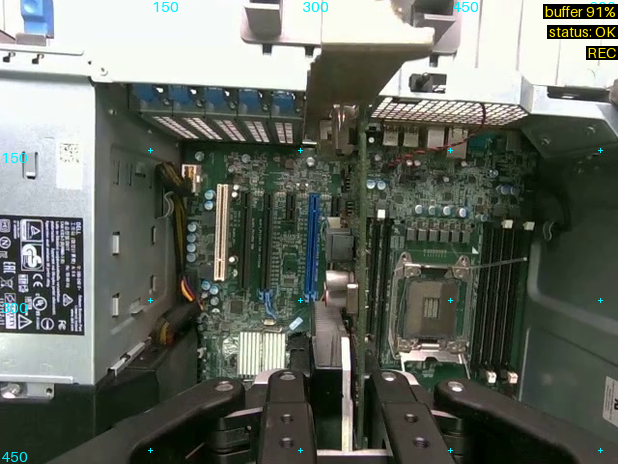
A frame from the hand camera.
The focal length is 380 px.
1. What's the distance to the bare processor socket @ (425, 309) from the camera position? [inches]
14.1
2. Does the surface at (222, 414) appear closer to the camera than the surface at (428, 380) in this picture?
yes
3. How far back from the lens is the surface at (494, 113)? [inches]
10.9
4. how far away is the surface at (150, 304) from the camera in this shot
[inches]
11.4
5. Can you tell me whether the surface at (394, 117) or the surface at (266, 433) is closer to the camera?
surface at (266, 433)
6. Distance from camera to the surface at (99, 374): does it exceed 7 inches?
yes
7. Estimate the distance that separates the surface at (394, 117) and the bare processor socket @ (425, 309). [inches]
7.0
